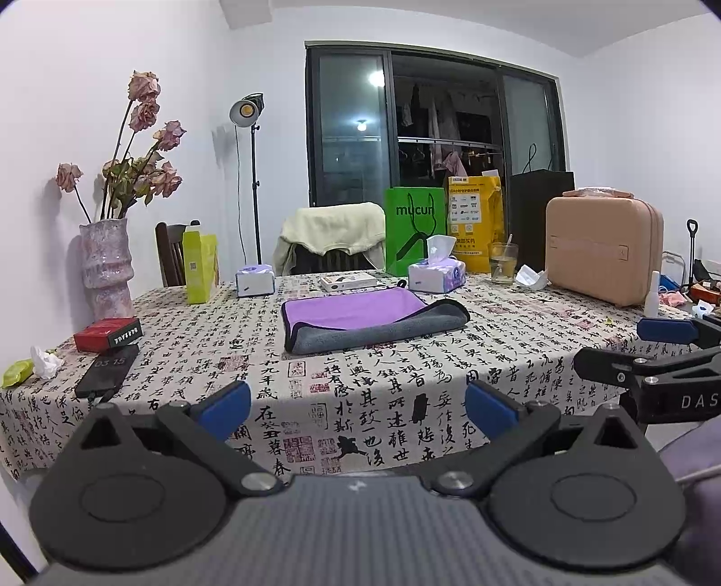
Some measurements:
Work out how far the green bag at pixel (415, 230) is from the camera's viewpoint. [metres] 0.99 m
How far does the table at pixel (361, 397) lie from the point of view of this shot? [metres] 0.37 m
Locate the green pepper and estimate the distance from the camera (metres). I don't see any green pepper in this image.
Guess how far the pink case is from the lens. [metres] 0.59 m
How far does the spot at pixel (485, 145) lie from the point of view of this shot? [metres] 3.16 m
